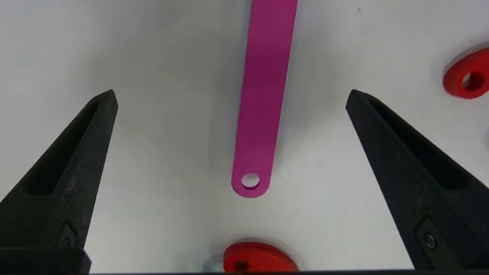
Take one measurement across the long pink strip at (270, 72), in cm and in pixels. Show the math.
Physical size ≈ 1.9 cm
Endpoints: (244, 69), (286, 74)
Size in the image = √((286 - 244)² + (74 - 69)²) = 42 px
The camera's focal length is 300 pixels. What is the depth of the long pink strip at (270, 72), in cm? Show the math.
Distance = focal length × physical size / size in the image = 300 × 1.9 / 42 = 13.6 cm
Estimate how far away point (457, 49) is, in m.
0.145
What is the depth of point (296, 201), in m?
0.168
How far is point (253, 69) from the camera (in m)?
0.135
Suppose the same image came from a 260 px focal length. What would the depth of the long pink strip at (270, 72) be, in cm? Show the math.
Distance = focal length × physical size / size in the image = 260 × 1.9 / 42 = 11.8 cm
